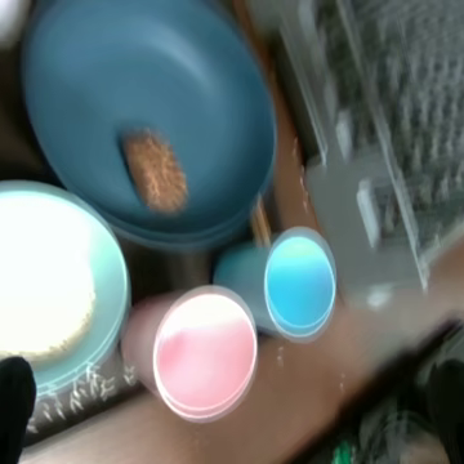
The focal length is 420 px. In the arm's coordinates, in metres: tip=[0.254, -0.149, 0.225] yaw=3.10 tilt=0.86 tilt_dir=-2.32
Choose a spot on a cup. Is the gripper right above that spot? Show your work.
Cup: at (190, 337)
Where the gripper would land: (25, 326)
Error right in the image ≈ 0.098 m
Error up in the image ≈ -0.008 m
Image right, in the arm's axes = (cos(yaw), sin(yaw)) = (cos(3.10), sin(3.10)) = (-0.999, 0.042)
Image up, in the arm's axes = (-sin(yaw), cos(yaw)) = (-0.042, -0.999)
Move = error right × image right + error up × image up = 0.098 × (-0.999, 0.042) + (-0.008) × (-0.042, -0.999) = (-0.098, 0.012) m
Target = tip + move = (0.254, -0.149) + (-0.098, 0.012) = (0.156, -0.137) m
Length of the move = √((-0.098)² + 0.012²) = 0.099 m
Lined up (within 0.02 m)? 0.099 ≥ 0.02, so no
